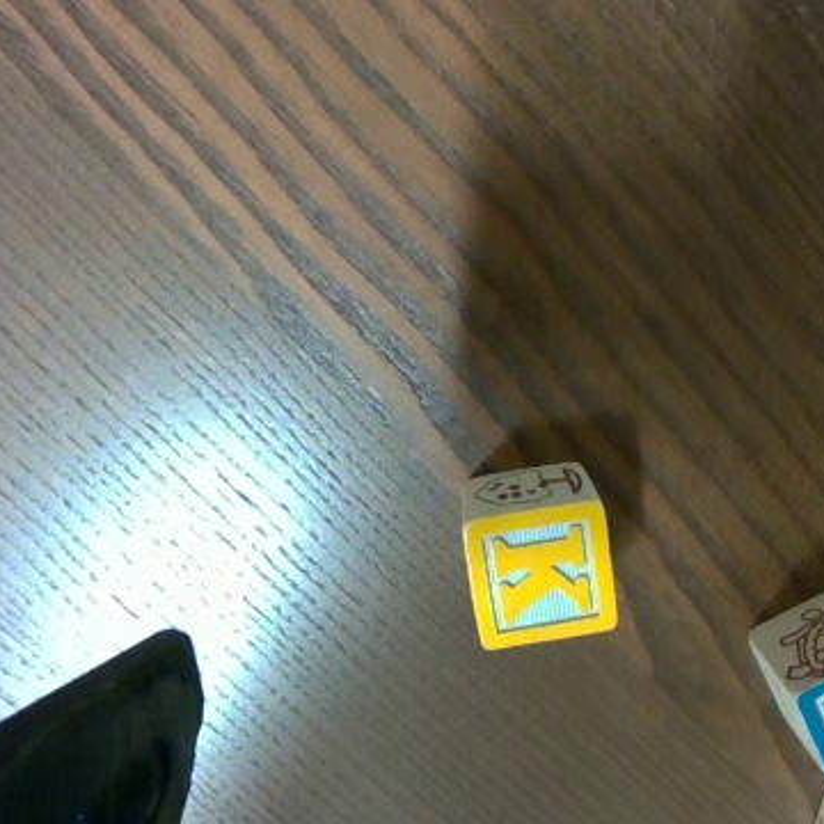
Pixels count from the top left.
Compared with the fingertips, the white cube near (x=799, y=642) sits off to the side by 7.1 centimeters right.
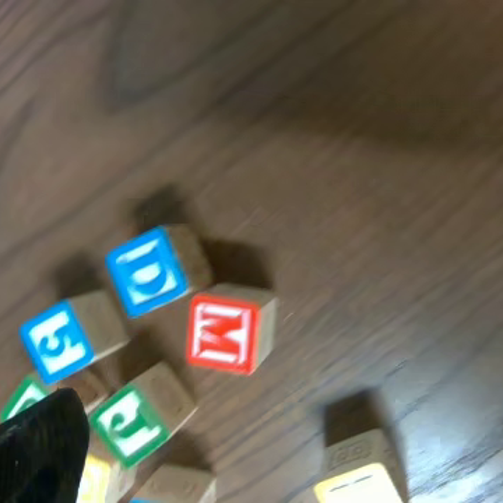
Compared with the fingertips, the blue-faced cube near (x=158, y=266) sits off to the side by 6.1 centimeters left.
